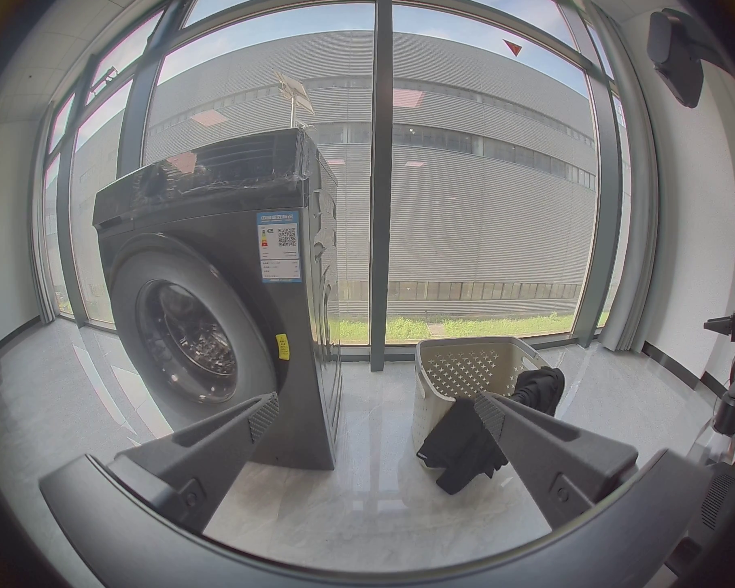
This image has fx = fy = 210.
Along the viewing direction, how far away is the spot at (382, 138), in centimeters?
66.3 centimeters
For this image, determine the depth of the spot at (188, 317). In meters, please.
0.390 meters
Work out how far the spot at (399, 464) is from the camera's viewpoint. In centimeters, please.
54.4 centimeters
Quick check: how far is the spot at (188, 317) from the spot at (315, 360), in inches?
12.5 inches
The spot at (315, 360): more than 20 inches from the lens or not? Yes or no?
no
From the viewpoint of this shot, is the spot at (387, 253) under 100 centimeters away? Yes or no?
yes
